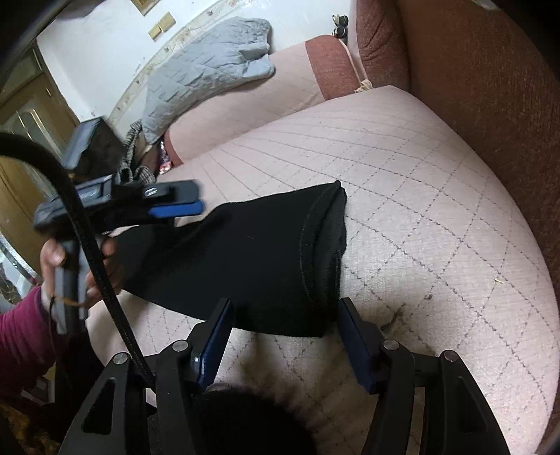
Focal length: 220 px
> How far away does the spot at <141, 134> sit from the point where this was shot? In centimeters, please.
Roughly 74.4 centimeters from the viewpoint.
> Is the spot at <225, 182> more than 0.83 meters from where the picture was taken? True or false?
false
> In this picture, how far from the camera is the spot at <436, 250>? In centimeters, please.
Estimated at 10.6 centimeters.
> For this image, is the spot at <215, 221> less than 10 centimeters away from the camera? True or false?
false
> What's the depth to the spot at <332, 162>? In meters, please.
0.229 meters from the camera.
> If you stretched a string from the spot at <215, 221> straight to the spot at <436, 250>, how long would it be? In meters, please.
Somewhere around 0.203 meters.
